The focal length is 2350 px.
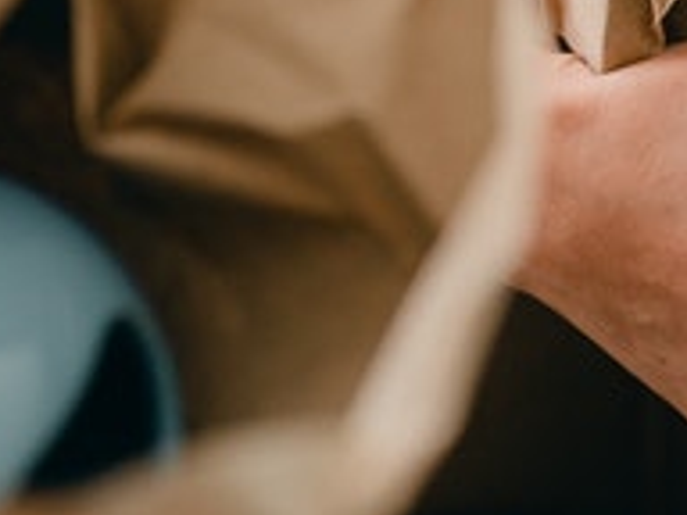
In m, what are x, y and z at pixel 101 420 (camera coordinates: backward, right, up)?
(-0.36, -0.04, -0.02)

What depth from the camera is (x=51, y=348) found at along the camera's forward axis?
0.35 m

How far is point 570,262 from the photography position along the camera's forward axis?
0.63m

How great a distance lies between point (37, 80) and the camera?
41 cm

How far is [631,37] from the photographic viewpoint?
1.95ft

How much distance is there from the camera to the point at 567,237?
2.04ft

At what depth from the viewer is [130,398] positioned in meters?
0.36

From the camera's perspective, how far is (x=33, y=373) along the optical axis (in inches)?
13.5

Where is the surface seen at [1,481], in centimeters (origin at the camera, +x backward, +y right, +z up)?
(-33, -5, -3)

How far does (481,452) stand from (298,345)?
0.53 m

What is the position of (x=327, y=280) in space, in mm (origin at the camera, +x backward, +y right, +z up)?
(-366, -2, -4)

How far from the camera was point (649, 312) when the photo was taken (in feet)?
2.06

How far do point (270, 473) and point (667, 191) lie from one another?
360 millimetres

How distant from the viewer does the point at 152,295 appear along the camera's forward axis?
0.39 metres
